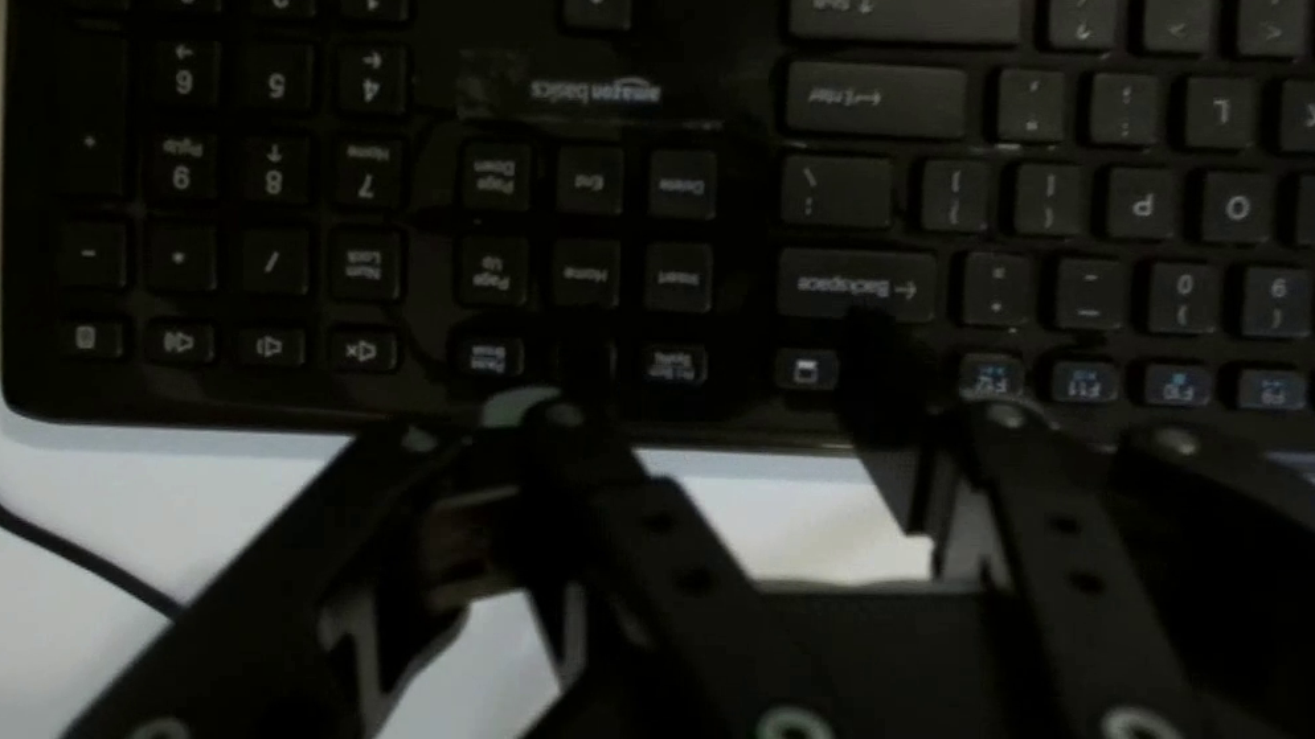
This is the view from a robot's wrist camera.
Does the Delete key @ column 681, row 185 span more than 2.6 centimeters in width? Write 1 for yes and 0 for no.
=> 0
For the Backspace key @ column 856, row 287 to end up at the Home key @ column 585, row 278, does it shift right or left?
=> Left.
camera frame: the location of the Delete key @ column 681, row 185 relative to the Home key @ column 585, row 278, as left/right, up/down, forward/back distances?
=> 2.0 centimeters to the right; 1.9 centimeters up; 0.2 centimeters back.
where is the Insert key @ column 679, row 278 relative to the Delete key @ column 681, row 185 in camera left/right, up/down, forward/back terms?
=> 0.0 centimeters to the left; 1.9 centimeters down; 0.2 centimeters forward.
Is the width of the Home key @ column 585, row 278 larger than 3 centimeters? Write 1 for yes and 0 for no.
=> 0
